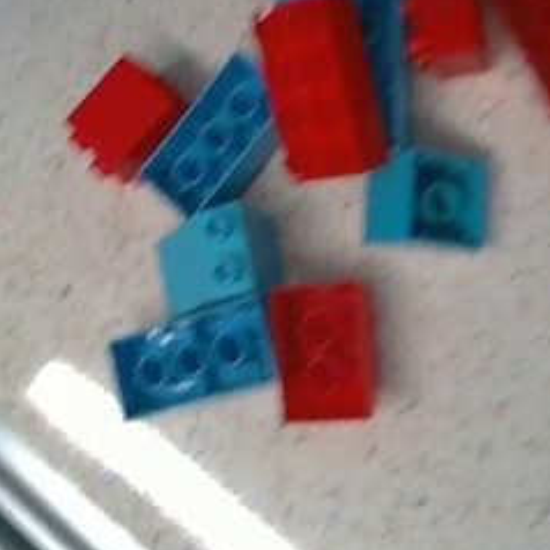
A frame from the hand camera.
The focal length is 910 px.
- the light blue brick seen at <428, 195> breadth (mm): 42
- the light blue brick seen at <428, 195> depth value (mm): 314
